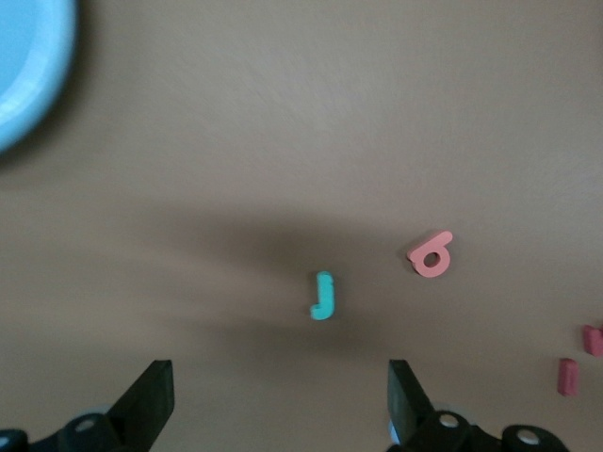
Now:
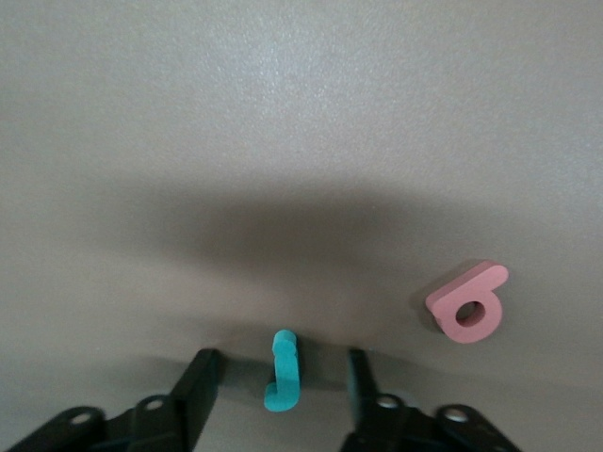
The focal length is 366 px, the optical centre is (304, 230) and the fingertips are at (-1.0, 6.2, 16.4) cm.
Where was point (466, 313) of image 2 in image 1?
[430, 259]
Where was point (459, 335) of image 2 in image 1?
[426, 272]
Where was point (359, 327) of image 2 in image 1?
[368, 269]
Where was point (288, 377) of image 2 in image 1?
[327, 297]
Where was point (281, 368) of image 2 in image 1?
[322, 293]
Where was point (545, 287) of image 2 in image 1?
[474, 243]
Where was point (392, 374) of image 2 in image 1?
[388, 297]
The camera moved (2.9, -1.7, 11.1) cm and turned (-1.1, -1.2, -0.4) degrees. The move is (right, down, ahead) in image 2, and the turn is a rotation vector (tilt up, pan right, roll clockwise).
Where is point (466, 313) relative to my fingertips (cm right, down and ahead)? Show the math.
Match in image 1: (430, 259)
Lens distortion: small
Without the rotation = (430, 259) rotated by (1.1, 1.2, 0.4) degrees = (438, 253)
Shift in y = 253 - 313 = -60 px
Pixels from centre = 253 - 230 = 23 px
Depth = (focal length * move down - pixels from centre * move ahead) / shift = (366 * (-1.7) - 23 * 11.1) / (-60) = (-622.2 - 255.3) / (-60) = -877.5 / (-60) = 14.6 cm
Right of the camera = (x - centre x) * depth / focal length = (466 - 304) * 14.6 / 366 = 6.5 cm
Down from the camera = (y - centre y) * depth / focal length = (313 - 230) * 14.6 / 366 = 3.3 cm
Offset = (right, down, depth) - fingertips = (6.5, 3.3, 14.6) - (-1.0, 6.2, 16.4) = (7.5, -2.9, -1.8) cm
If I closed now, would that point be between the fingertips? no
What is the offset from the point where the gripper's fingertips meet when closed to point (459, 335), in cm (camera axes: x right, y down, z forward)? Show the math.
Match in image 1: (426, 272)
Lens distortion: small
Without the rotation = (426, 272) rotated by (1.1, 1.2, 0.4) degrees = (434, 266)
Shift in y = 266 - 335 = -69 px
Pixels from centre = 266 - 230 = 36 px
Depth = (focal length * move down - pixels from centre * move ahead) / shift = (366 * (-1.7) - 36 * 11.1) / (-69) = (-622.2 - 399.6) / (-69) = -1021.8 / (-69) = 14.8 cm
Right of the camera = (x - centre x) * depth / focal length = (459 - 304) * 14.8 / 366 = 6.3 cm
Down from the camera = (y - centre y) * depth / focal length = (335 - 230) * 14.8 / 366 = 4.2 cm
Offset = (right, down, depth) - fingertips = (6.3, 4.2, 14.8) - (-1.0, 6.2, 16.4) = (7.3, -2.0, -1.6) cm
If I closed now, would that point be between the fingertips? no
